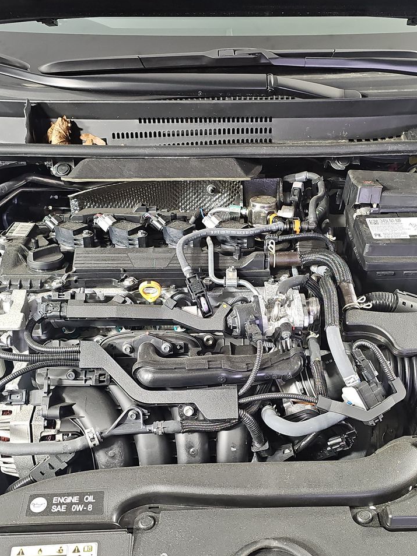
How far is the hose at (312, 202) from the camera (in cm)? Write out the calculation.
Opposite edges: (289, 174), (314, 229)
Real span ≈ 10.3 cm
Span in the image = √((314 − 289)² + (229 − 174)²) = 60 px
Focal length ≈ 620 px
Distance = focal length × real span ÷ span in the image = 620 × 10.3 ÷ 60 = 106.4 cm
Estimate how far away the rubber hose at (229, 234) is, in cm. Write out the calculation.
Opposite edges: (183, 273), (283, 222)
Real span ≈ 16.3 cm
Span in the image = √((283 − 183)² + (273 − 222)²) = 112 px
Distance = focal length × real span ÷ span in the image = 620 × 16.3 ÷ 112 = 90.2 cm
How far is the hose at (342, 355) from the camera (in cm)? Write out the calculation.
Opposite edges: (329, 325), (353, 385)
Real span ≈ 9.0 cm
Span in the image = √((353 − 329)² + (385 − 325)²) = 65 px
Distance = focal length × real span ÷ span in the image = 620 × 9.0 ÷ 65 = 85.8 cm
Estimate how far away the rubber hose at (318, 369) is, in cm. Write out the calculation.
Opposite edges: (311, 334), (322, 395)
Real span ≈ 9.3 cm
Span in the image = √((322 − 311)² + (395 − 334)²) = 62 px
Distance = focal length × real span ÷ span in the image = 620 × 9.3 ÷ 62 = 93.0 cm
